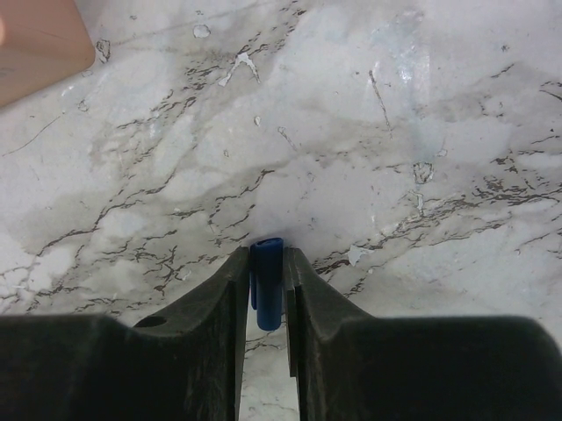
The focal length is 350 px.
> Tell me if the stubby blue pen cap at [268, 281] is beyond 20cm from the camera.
no
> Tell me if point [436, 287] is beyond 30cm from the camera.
no
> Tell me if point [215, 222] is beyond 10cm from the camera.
yes
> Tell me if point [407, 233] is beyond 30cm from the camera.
no
